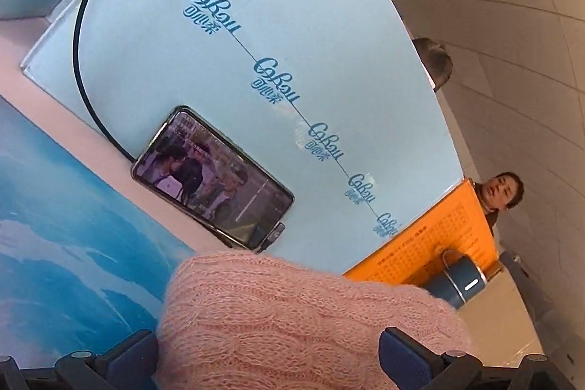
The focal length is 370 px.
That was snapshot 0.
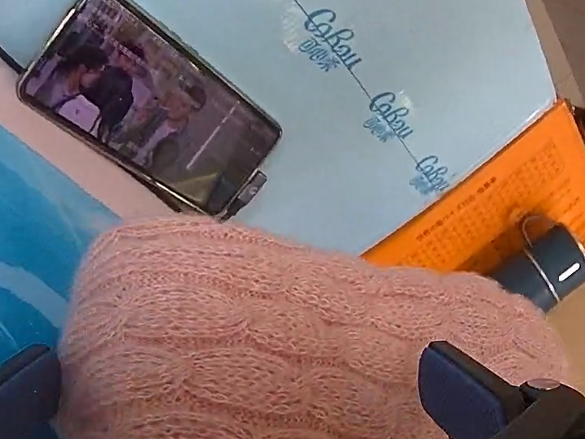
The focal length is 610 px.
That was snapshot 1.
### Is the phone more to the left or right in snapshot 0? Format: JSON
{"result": "left"}

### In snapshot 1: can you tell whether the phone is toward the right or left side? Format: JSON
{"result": "left"}

